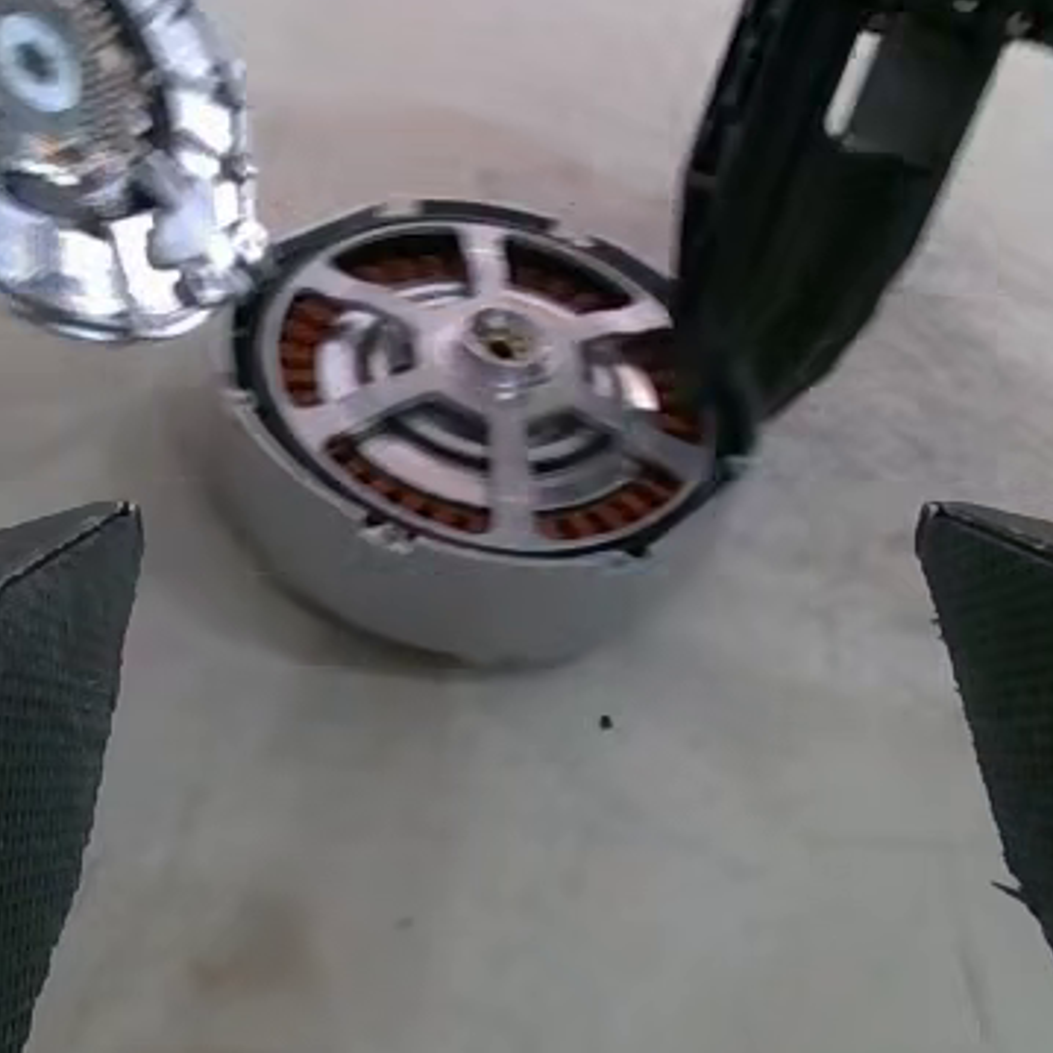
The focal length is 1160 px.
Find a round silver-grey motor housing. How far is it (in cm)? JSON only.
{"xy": [438, 564], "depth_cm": 18.0}
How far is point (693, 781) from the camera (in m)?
0.192
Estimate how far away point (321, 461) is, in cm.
18.7
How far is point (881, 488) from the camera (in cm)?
25.6
